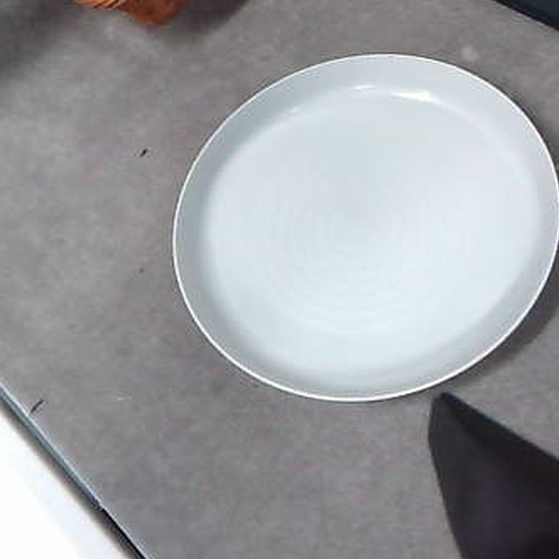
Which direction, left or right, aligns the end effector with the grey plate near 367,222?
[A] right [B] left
A
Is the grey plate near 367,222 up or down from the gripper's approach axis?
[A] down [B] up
A
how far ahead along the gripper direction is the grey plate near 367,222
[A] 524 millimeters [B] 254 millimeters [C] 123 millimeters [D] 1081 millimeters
B
